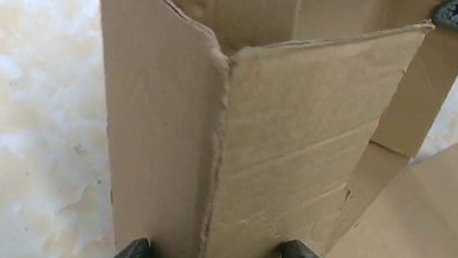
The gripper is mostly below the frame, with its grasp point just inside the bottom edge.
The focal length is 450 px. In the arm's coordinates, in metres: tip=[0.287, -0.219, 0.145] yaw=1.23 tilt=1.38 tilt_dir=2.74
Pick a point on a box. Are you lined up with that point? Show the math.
Box: pixel (229, 79)
Where the gripper would land if lowered straight down: (221, 253)
Offset right in the picture ≈ -0.022 m
Offset up in the picture ≈ 0.008 m
Picture right, in the arm's axes = (cos(yaw), sin(yaw)) = (cos(1.23), sin(1.23)) = (0.334, 0.942)
Picture up, in the arm's axes = (-sin(yaw), cos(yaw)) = (-0.942, 0.334)
Move = offset right · picture right + offset up · picture up = -0.022 · (0.334, 0.942) + 0.008 · (-0.942, 0.334) = (-0.015, -0.018) m
Goal = tip + move = (0.287, -0.219) + (-0.015, -0.018) = (0.272, -0.237) m
Length of the move = √((-0.015)² + (-0.018)²) = 0.023 m
Lined up (within 0.02 m)? 0.023 ≥ 0.02, so no
